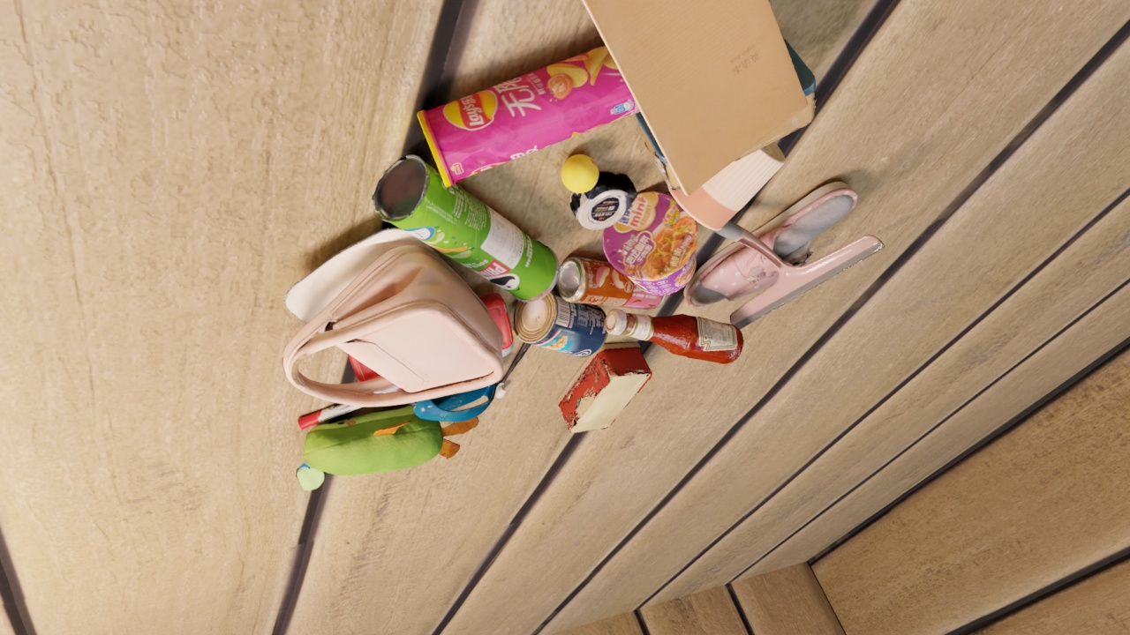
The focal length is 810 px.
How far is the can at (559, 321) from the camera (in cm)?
105.7
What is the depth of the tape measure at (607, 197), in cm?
91.2
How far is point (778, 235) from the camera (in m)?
1.098
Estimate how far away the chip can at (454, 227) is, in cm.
85.5
